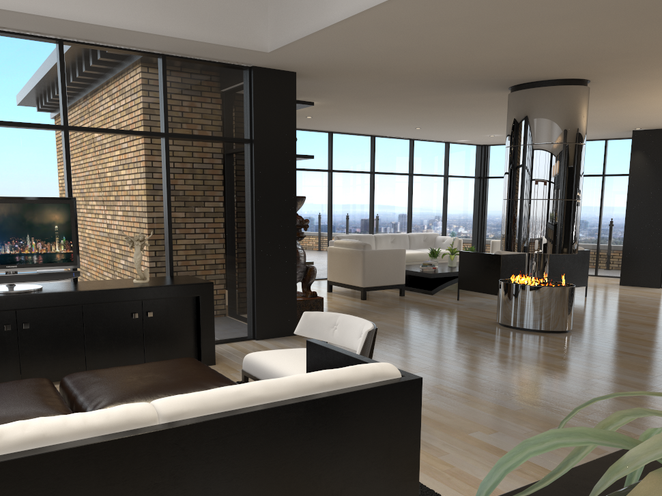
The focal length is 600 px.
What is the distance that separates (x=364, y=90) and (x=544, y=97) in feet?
6.61

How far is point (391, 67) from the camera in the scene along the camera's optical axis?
604 centimetres

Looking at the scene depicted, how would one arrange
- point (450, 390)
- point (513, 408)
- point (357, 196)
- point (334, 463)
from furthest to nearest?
point (357, 196) → point (450, 390) → point (513, 408) → point (334, 463)

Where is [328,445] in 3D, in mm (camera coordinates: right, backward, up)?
(-9, -2088, -702)

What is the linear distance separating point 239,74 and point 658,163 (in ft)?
25.8

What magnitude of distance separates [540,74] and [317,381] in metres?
5.22

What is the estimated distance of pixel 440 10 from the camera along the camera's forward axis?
14.1ft

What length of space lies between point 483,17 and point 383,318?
4.01 metres

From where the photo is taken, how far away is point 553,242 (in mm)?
6612

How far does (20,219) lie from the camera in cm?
466

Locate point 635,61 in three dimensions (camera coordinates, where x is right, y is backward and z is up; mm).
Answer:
(2800, -5680, 1708)

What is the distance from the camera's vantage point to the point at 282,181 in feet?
20.7

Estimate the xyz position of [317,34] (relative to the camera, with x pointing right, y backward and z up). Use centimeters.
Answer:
(-10, -493, 168)

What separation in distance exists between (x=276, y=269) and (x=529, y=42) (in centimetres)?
316

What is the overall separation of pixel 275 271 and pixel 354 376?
13.7 feet

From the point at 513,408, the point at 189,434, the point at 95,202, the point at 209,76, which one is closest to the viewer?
the point at 189,434

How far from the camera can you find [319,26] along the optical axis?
4.81 m

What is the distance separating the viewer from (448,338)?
639cm

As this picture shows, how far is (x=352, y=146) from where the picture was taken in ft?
38.3

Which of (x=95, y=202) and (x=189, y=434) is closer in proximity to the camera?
(x=189, y=434)

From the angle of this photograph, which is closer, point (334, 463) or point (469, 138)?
point (334, 463)

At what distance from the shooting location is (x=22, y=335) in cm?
450

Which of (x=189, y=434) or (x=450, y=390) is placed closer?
(x=189, y=434)
